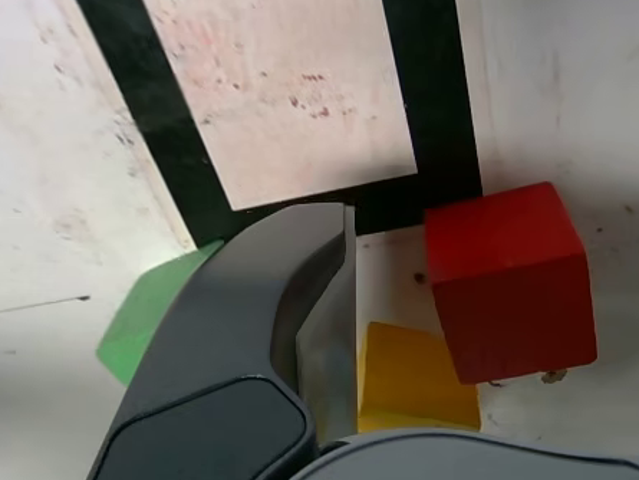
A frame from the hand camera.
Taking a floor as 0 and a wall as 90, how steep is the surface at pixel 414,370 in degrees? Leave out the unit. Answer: 84
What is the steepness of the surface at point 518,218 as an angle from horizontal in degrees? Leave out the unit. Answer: 87
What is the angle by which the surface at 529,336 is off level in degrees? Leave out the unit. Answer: 2
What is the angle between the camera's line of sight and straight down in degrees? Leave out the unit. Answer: 34
